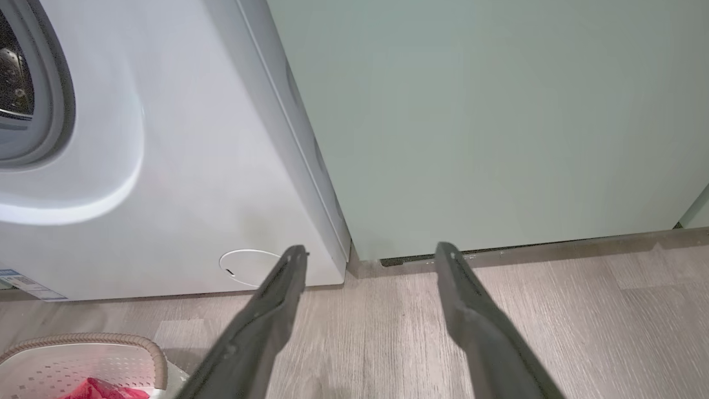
Compute the norm of the vector from the surface at (221, 192) to the surface at (115, 209).
A. 7 cm
B. 14 cm
C. 29 cm
B.
Compared with the surface at (221, 192), is the surface at (375, 388) closer to the camera?
A. Yes
B. No
B.
The surface at (115, 209) and the surface at (204, 272): which is further from the camera?
A. the surface at (115, 209)
B. the surface at (204, 272)
B.
Tell me the distance from the camera to the surface at (615, 254).
A. 409 cm
B. 197 cm
C. 95 cm
D. 46 cm
D.
What's the as-the-crow-flies distance from the surface at (647, 115) to the surface at (252, 370)?
A. 18 cm
B. 138 cm
C. 35 cm
D. 70 cm
C.
